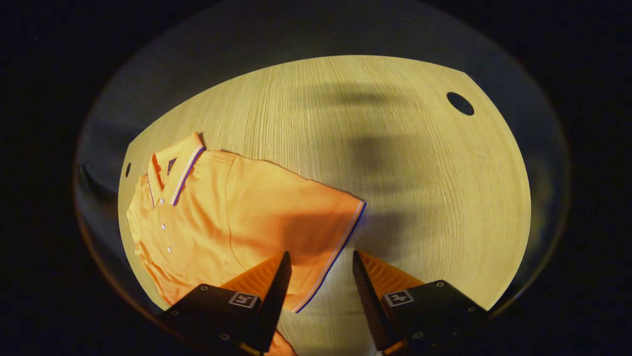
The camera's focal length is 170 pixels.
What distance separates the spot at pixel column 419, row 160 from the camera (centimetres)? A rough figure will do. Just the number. 14
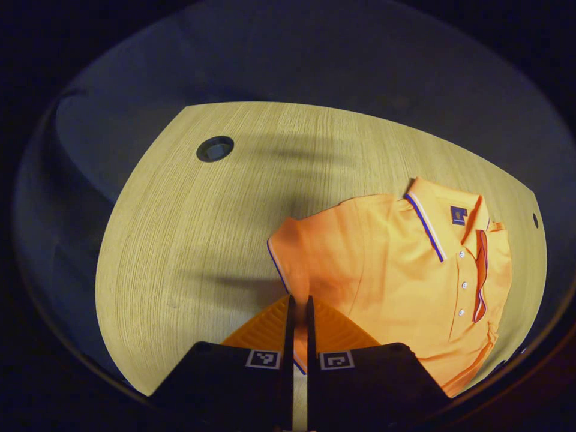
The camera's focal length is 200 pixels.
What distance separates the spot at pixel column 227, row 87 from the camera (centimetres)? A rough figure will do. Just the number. 27
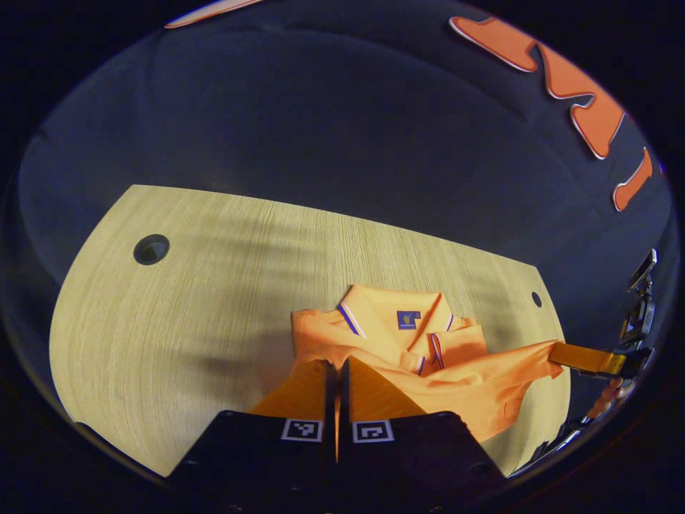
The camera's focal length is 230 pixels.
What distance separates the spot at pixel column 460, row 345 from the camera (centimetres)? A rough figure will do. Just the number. 28
